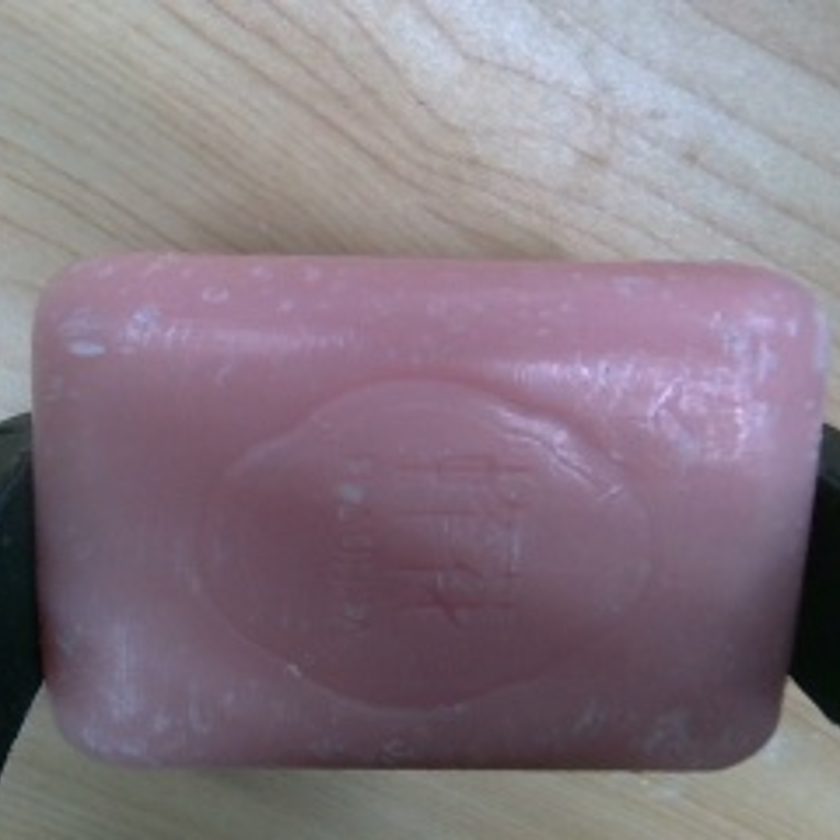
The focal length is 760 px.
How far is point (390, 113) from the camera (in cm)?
10.0
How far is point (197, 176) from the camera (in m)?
0.101
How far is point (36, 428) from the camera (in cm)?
7.0
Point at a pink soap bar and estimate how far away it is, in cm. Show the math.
Position in the image: (425, 481)
Endpoints: (38, 509), (805, 515)
Size in the image = √((805 - 38)² + (515 - 509)²) = 767 px
True size ≈ 7.1 cm
Distance from the camera = focal length × true size / size in the image = 760 × 7.1 / 767 = 7.0 cm
